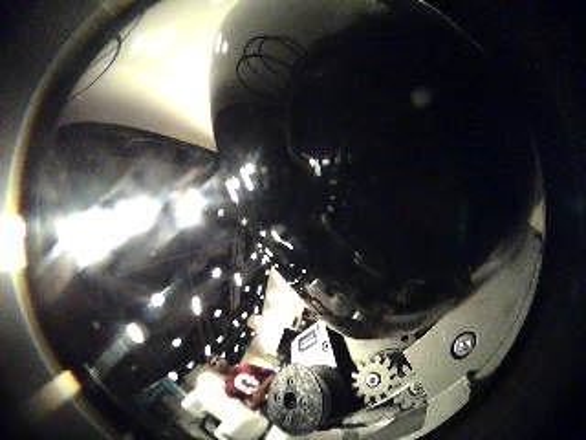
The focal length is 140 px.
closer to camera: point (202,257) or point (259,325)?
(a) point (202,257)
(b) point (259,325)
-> a
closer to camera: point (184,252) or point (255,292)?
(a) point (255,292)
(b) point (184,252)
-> b
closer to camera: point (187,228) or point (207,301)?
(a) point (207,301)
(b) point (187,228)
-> b
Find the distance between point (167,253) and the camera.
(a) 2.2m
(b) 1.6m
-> a
